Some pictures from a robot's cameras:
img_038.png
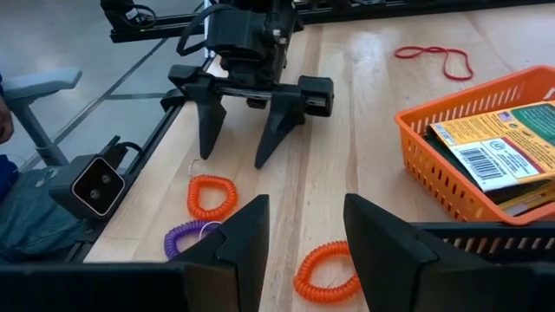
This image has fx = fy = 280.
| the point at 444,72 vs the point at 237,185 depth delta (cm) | 8.9 |
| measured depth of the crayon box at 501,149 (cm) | 20.4 |
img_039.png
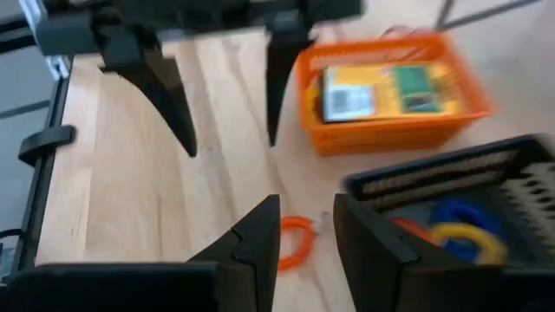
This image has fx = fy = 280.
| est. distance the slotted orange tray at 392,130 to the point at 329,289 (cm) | 13.3 |
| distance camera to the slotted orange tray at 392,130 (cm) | 22.8 |
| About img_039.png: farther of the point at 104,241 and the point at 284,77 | point at 104,241 |
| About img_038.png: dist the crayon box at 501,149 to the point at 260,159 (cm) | 19.7 |
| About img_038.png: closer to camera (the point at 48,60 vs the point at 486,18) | point at 486,18 |
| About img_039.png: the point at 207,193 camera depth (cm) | 25.3 |
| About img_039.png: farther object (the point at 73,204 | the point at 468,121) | point at 73,204 |
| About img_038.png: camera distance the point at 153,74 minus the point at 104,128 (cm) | 48.3 |
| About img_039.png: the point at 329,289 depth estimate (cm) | 20.2 |
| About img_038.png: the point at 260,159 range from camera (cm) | 28.0 |
